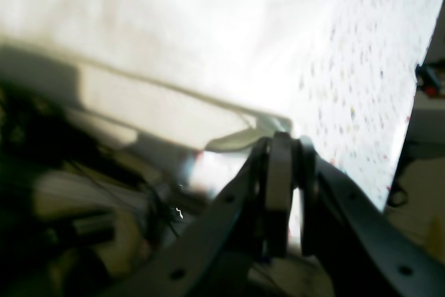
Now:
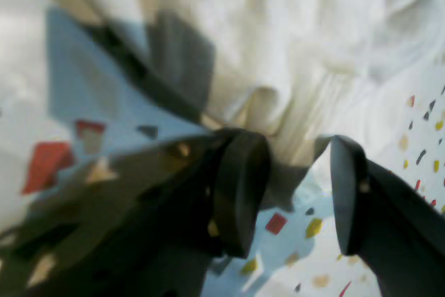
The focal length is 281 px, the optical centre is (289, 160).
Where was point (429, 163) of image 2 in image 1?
[329, 66]
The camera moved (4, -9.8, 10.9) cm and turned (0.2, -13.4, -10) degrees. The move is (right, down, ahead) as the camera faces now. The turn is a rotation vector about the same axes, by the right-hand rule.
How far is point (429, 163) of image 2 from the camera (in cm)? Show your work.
Same point in image 1: (329, 66)
Lens distortion: small
Without the rotation = (329, 66) rotated by (-0.2, 13.4, 10) degrees = (417, 75)
Parallax in y = 75 - 163 = -88 px
Pixels from centre = 75 - 160 = -85 px
Depth = (focal length * move down - pixels from centre * move ahead) / parallax = (281 * (-9.8) - (-85) * 10.9) / (-88) = (-2753.8 - (-926.5)) / (-88) = -1827.3 / (-88) = 20.8 cm
